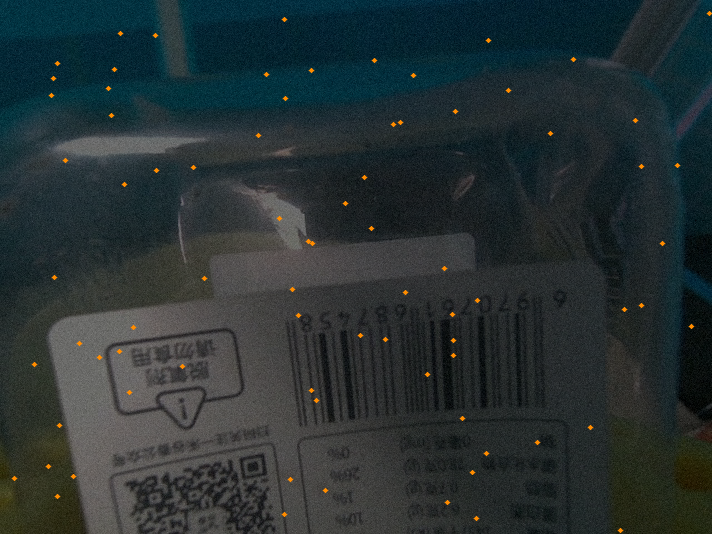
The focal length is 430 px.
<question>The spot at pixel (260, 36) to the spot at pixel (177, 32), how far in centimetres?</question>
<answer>approx 4.3 cm</answer>
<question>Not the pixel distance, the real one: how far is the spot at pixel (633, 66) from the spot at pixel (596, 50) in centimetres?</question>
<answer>Around 6.4 cm.</answer>
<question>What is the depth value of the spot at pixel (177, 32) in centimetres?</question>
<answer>Maybe 19.7 cm.</answer>
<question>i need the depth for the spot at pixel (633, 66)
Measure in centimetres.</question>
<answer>The camera is 47.8 cm from the spot at pixel (633, 66).</answer>
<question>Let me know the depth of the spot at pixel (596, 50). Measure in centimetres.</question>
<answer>It's roughly 44.9 cm from the lens.</answer>
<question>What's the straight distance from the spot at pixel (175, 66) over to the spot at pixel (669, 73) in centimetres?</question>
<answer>It's about 52.2 cm.</answer>
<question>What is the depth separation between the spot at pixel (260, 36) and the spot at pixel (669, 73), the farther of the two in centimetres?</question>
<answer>The spot at pixel (669, 73) is 25.1 cm farther back.</answer>
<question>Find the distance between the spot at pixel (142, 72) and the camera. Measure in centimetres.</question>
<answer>19.8 cm or so.</answer>
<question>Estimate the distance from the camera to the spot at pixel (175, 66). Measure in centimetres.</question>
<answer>I'd estimate 20.6 cm.</answer>
